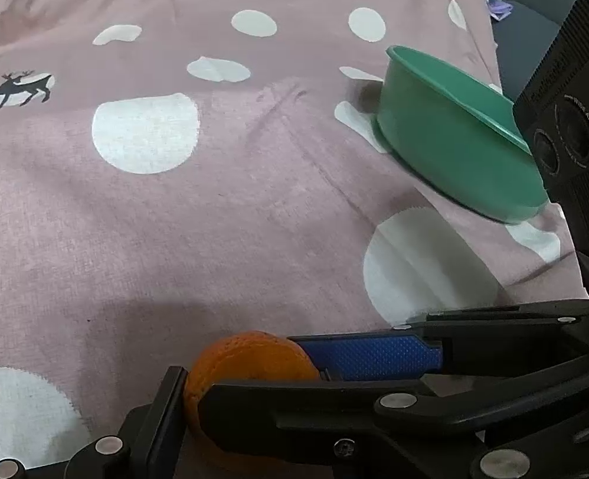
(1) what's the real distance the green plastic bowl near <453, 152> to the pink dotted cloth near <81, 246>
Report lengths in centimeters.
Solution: roughly 24 centimeters
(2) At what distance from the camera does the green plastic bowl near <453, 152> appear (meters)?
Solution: 0.24 meters.
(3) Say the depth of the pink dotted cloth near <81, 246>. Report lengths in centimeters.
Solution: That's 15 centimeters.
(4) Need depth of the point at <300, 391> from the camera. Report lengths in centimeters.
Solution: Its depth is about 7 centimeters.
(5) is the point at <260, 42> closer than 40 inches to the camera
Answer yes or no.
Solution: yes
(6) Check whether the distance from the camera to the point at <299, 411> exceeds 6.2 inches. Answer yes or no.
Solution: no
